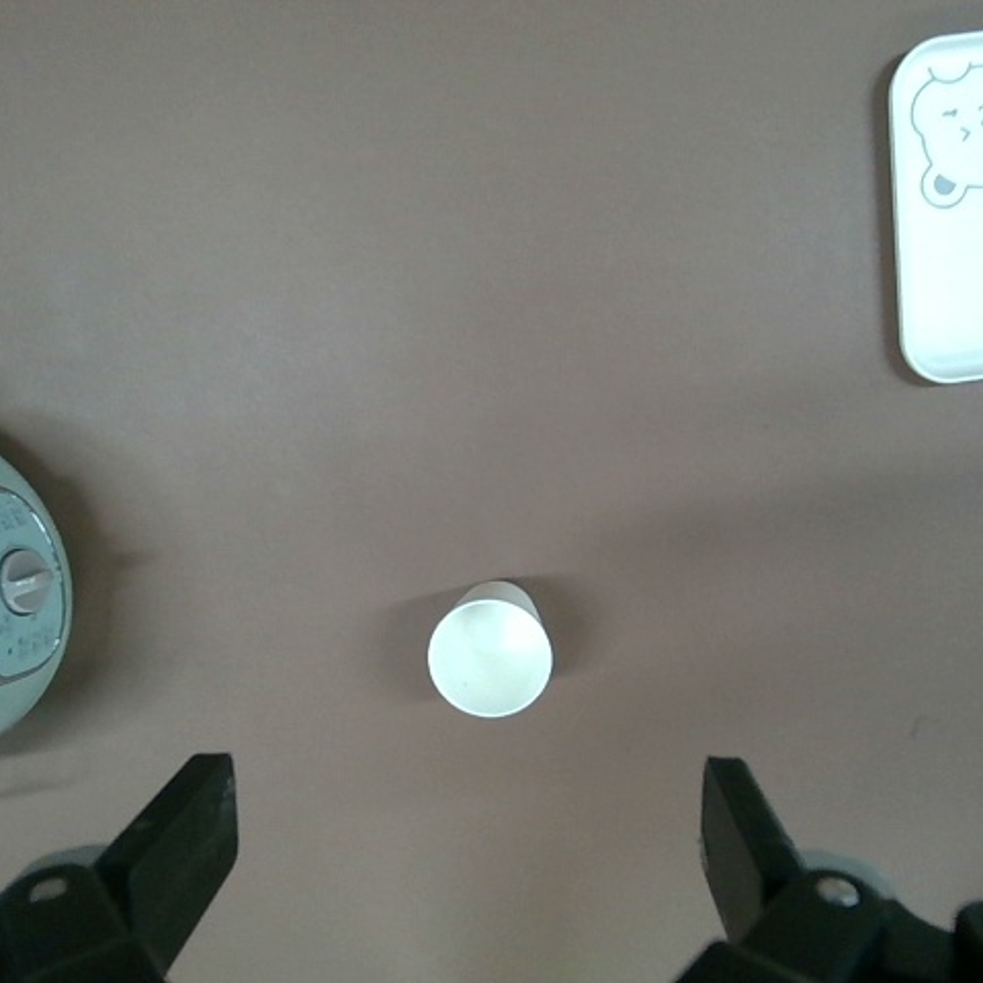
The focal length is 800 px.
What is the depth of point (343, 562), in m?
0.567
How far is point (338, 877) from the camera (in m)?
0.607
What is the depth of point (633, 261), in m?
0.534
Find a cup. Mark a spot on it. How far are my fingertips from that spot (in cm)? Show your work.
Where the fingertips would meet: pixel (468, 800), depth ~ 16.4 cm
Cup: pixel (492, 654), depth ~ 48.6 cm
Ahead = object depth - fingertip depth = 48.6 - 16.4 = 32.2 cm
Right of the fingertips ~ -0.6 cm
Down from the fingertips ~ 3.2 cm
Total distance = sqrt(ahead**2 + right**2 + down**2) = sqrt(32.2**2 + (-0.6)**2 + 3.2**2) = 32.4 cm
